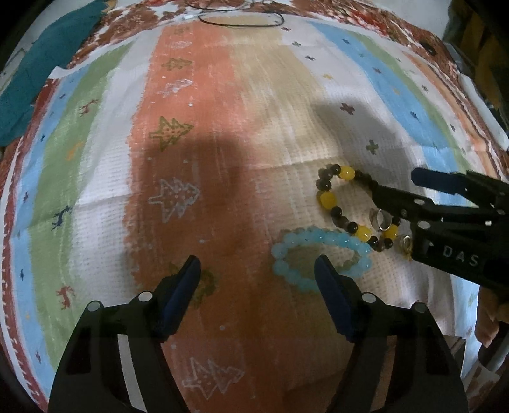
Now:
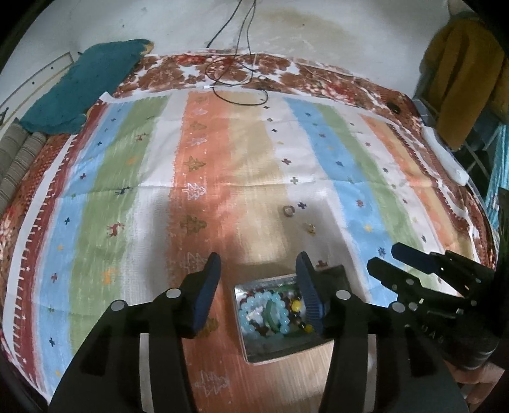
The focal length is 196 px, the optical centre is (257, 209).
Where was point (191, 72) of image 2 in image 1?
[166, 9]
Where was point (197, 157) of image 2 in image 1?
[176, 117]
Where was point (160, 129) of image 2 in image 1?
[116, 85]
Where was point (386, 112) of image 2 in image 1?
[422, 51]
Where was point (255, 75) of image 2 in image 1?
[258, 0]
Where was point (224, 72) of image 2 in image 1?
[212, 1]
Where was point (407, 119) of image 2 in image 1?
[443, 63]
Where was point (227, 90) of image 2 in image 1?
[221, 16]
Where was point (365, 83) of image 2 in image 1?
[392, 17]
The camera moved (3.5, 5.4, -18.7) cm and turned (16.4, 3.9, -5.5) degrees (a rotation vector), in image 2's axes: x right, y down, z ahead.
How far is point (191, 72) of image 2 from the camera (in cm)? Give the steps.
In image 1: (166, 9)
Lens distortion: too large to triangulate
Depth ≈ 57.9 cm
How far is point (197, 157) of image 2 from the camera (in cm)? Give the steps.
In image 1: (176, 117)
Lens distortion: too large to triangulate
Depth ≈ 36.1 cm
